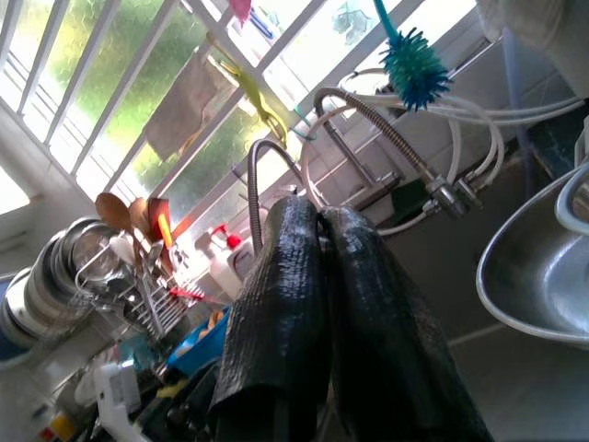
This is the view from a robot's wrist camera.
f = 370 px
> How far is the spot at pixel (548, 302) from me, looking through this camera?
The spot at pixel (548, 302) appears at a camera distance of 8.6 in.
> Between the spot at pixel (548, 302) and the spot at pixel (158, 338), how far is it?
Between the spot at pixel (158, 338) and the spot at pixel (548, 302), the distance is 29.3 in.
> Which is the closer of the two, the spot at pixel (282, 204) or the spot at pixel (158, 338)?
Of the spot at pixel (282, 204) and the spot at pixel (158, 338), the camera is closer to the spot at pixel (282, 204).
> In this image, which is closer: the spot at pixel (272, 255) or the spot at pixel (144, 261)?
In this photo, of the spot at pixel (272, 255) and the spot at pixel (144, 261), the one closer to the camera is the spot at pixel (272, 255).
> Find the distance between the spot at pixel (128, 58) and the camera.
The depth of the spot at pixel (128, 58) is 32.8 in.
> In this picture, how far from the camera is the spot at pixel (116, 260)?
The distance from the camera to the spot at pixel (116, 260) is 32.2 in.
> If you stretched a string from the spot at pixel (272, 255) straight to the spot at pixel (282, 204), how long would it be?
The segment joining the spot at pixel (272, 255) and the spot at pixel (282, 204) has a length of 1.0 in.
